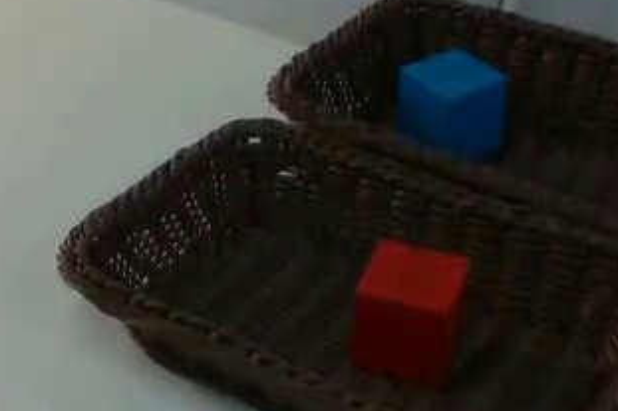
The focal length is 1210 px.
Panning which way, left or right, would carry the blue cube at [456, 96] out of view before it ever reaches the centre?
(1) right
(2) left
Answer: (2)
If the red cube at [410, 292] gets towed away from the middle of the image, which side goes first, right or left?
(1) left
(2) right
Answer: (2)
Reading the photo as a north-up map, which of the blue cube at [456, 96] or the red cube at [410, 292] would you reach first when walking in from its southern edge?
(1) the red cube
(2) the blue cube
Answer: (1)
